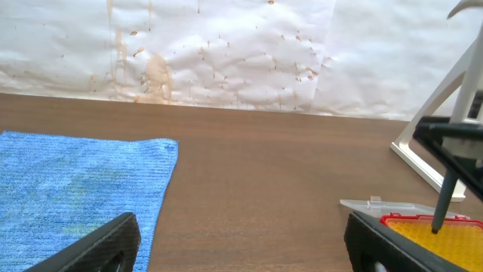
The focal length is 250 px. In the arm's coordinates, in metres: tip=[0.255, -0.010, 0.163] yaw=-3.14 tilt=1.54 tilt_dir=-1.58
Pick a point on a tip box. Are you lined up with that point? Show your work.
Tip box: at (453, 238)
Spot straight below the gripper: below the image
Offset right in the image ≈ 0.237 m
Offset up in the image ≈ 0.121 m
Image right, in the arm's axes = (cos(yaw), sin(yaw)) = (cos(-3.14), sin(-3.14)) = (-1.000, -0.002)
Image up, in the arm's axes = (-sin(yaw), cos(yaw)) = (0.002, -1.000)
Move = offset right × image right + offset up × image up = 0.237 × (-1.000, -0.002) + 0.121 × (0.002, -1.000) = (-0.237, -0.121) m
New position = tip + move = (0.255, -0.010) + (-0.237, -0.121) = (0.018, -0.131) m
Distance to move = √((-0.237)² + (-0.121)²) = 0.266 m
Lined up (within 0.02 m)? 0.266 ≥ 0.02, so no
